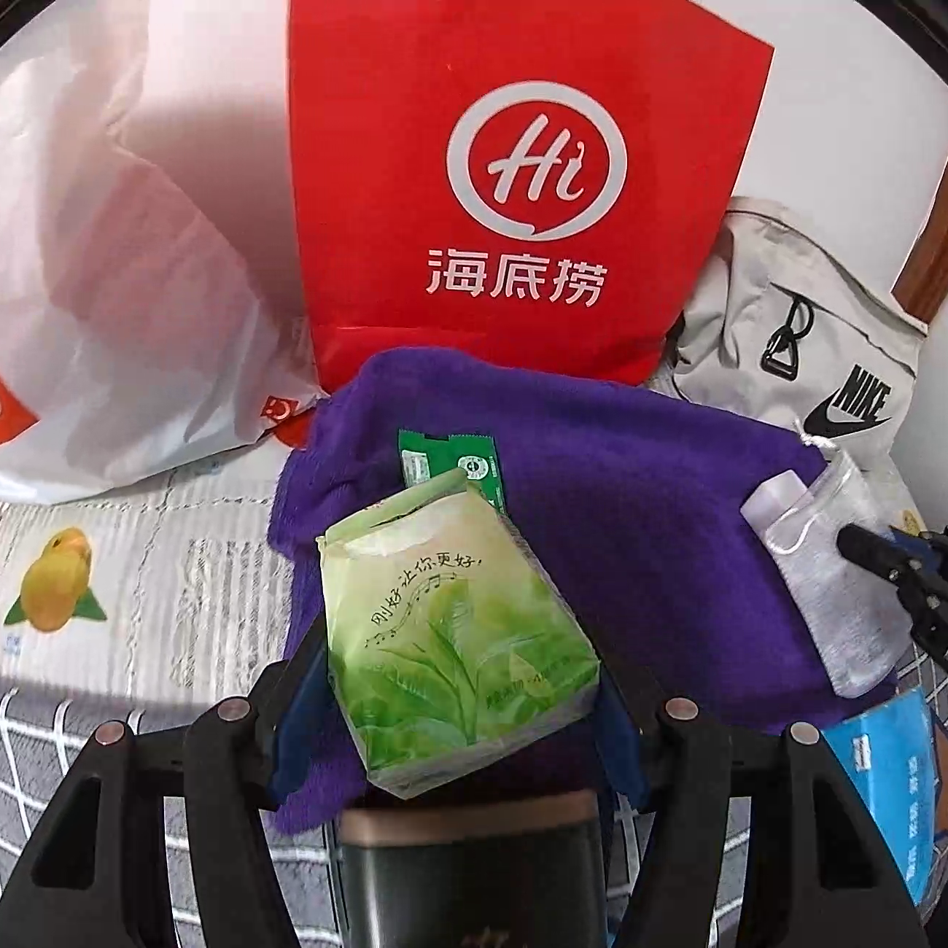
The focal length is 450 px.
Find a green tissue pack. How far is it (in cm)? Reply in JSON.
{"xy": [457, 628], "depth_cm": 9.5}
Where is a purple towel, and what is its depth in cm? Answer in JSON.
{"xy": [647, 511], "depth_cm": 24.3}
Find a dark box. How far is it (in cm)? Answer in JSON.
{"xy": [472, 868], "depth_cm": 9.6}
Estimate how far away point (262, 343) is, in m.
0.225
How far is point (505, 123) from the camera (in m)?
0.140
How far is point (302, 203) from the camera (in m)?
0.167
